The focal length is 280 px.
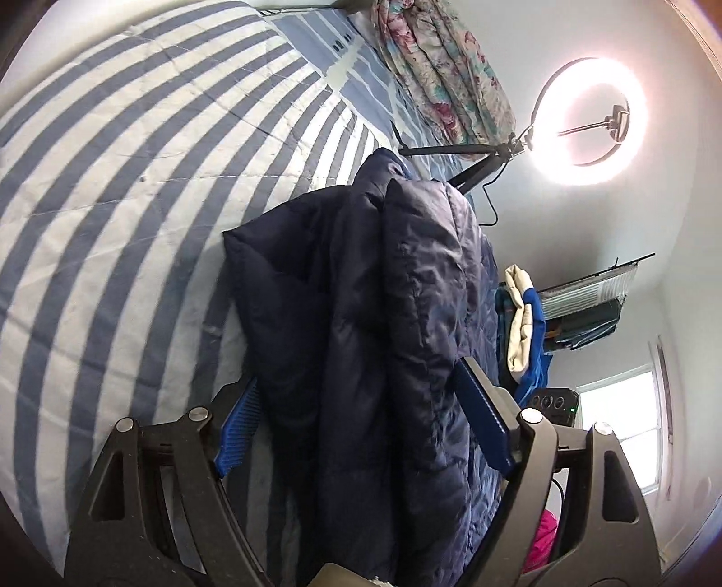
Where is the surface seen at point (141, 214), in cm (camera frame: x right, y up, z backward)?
(-9.0, 2.9, -8.2)

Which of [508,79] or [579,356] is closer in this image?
[508,79]

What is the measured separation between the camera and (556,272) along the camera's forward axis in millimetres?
2136

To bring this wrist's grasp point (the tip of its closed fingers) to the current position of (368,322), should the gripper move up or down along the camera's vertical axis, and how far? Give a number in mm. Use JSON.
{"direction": "up", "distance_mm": 21}

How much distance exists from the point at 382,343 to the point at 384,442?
0.139 ft

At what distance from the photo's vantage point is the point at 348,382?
3.85 inches

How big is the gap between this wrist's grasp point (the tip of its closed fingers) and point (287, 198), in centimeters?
10.3

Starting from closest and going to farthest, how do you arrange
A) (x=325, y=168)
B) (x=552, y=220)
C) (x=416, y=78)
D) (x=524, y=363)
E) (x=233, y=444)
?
(x=233, y=444) → (x=325, y=168) → (x=524, y=363) → (x=416, y=78) → (x=552, y=220)

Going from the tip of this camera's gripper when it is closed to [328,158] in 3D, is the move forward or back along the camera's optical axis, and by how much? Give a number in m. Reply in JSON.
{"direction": "forward", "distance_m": 0.079}

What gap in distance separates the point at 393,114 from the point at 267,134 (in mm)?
412

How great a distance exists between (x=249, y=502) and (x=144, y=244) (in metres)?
0.114

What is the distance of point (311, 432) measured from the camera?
97 millimetres

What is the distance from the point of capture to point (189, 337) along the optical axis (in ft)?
0.301

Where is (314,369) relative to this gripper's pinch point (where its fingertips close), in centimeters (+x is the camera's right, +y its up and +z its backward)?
(-1.9, 0.2, 2.4)

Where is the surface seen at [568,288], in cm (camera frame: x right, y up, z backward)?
(164.9, -1.0, -177.4)

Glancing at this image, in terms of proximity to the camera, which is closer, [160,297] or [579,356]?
[160,297]

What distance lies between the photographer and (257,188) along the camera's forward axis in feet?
0.460

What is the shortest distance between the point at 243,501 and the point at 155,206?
0.128m

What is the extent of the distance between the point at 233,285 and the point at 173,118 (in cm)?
9.6

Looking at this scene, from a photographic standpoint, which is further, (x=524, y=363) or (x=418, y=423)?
(x=524, y=363)

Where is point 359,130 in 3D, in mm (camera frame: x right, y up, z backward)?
(-4, 179, -279)

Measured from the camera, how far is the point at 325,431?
9.1 centimetres

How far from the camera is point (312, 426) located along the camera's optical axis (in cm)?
9.7

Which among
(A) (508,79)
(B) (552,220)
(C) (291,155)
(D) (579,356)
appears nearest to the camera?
(C) (291,155)

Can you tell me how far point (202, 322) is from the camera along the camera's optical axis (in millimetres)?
98

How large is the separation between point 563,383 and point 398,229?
372.6 centimetres

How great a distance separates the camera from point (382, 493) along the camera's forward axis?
0.095 m
